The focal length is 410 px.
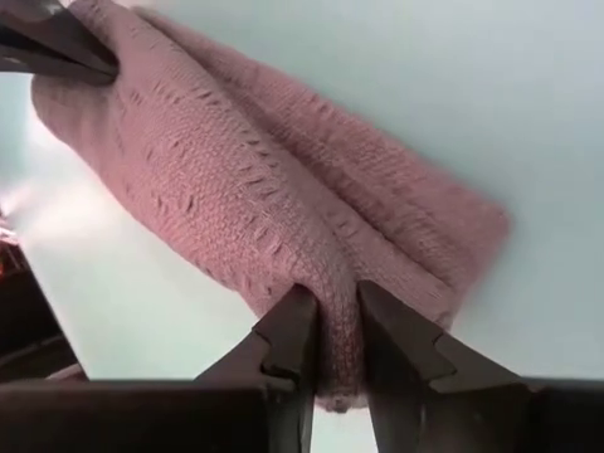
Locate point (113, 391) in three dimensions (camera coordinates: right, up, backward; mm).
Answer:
(-16, -14, -34)

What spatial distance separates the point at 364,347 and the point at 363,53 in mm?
121

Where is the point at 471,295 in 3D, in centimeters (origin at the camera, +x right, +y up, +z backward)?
(6.2, -2.5, -15.1)

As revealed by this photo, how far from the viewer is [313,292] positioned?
0.095m

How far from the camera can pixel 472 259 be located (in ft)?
0.448

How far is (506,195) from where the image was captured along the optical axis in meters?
0.138

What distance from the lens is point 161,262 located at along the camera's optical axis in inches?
11.41

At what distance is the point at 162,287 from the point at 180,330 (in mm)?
33

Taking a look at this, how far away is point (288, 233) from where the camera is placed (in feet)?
0.358

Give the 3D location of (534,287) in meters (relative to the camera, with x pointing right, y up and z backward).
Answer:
(0.077, -0.020, -0.137)

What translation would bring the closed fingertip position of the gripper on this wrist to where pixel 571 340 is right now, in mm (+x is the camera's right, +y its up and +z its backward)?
(78, -17, -22)

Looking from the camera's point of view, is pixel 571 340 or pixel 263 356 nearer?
pixel 263 356

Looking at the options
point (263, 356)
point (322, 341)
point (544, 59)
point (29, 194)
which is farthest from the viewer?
point (29, 194)

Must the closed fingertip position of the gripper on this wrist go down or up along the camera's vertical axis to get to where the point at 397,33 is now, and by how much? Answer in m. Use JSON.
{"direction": "up", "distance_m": 0.091}

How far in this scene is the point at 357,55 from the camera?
0.165 meters

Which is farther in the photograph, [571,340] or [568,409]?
[571,340]

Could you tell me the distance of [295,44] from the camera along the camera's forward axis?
7.26 inches

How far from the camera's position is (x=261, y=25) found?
195 millimetres

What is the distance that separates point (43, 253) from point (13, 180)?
0.100 meters

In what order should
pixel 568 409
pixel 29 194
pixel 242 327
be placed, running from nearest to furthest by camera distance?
pixel 568 409 → pixel 242 327 → pixel 29 194

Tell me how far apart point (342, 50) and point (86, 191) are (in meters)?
0.274

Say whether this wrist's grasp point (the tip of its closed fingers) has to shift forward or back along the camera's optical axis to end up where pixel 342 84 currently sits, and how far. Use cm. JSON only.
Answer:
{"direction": "forward", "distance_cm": 6.2}

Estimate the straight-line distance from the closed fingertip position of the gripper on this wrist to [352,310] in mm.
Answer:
15

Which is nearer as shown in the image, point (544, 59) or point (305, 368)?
point (305, 368)

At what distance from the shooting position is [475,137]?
0.465 ft

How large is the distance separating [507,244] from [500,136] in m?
0.037

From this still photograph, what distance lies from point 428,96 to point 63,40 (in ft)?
0.552
